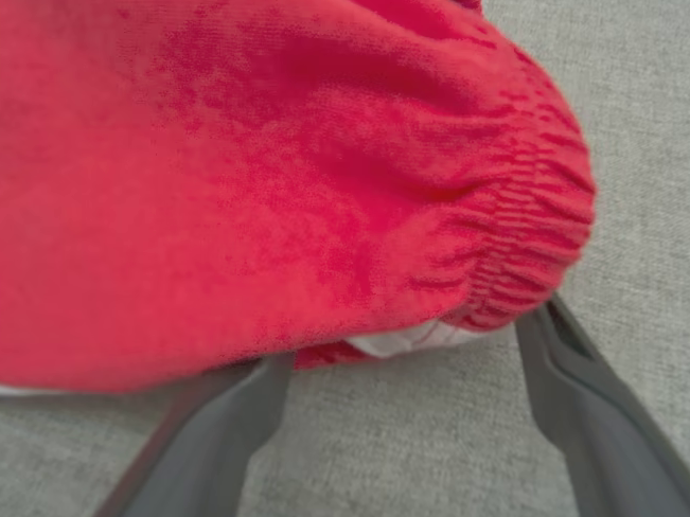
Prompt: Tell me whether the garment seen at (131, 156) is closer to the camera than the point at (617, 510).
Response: no

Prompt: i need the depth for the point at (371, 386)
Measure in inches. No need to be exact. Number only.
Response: 4

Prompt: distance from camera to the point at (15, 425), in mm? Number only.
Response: 113

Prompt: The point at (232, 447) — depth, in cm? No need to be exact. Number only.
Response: 8

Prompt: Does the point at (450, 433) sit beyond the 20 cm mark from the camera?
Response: no

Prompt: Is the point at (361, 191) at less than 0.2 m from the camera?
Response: yes

